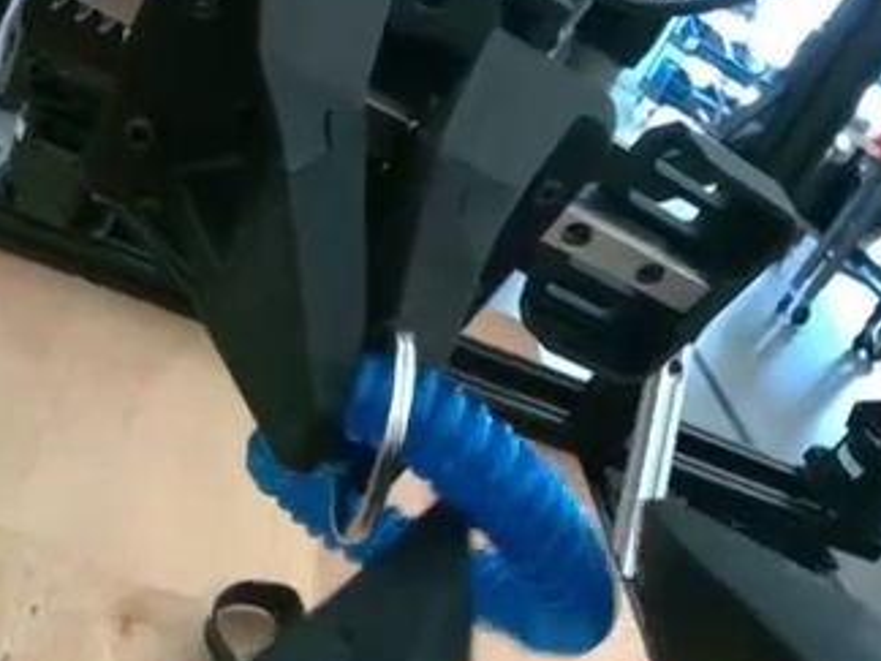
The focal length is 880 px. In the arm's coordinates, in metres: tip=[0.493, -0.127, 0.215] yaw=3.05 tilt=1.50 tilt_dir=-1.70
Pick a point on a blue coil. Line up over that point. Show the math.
Blue coil: at (545, 580)
Spot straight below the gripper: (558, 528)
Gap right in the image ≈ 0.000 m
Gap up in the image ≈ -0.004 m
Image right, in the arm's axes = (cos(yaw), sin(yaw)) = (cos(3.05), sin(3.05)) = (-0.996, 0.091)
Image up, in the arm's axes = (-sin(yaw), cos(yaw)) = (-0.091, -0.996)
Move = gap right × image right + gap up × image up = 0.000 × (-0.996, 0.091) + (-0.004) × (-0.091, -0.996) = (0.000, 0.004) m
New position = tip + move = (0.493, -0.127) + (0.000, 0.004) = (0.493, -0.123) m
Length of the move = √(0.000² + 0.004²) = 0.004 m
Already lined up (within 0.02 m)? 0.004 < 0.02, so yes
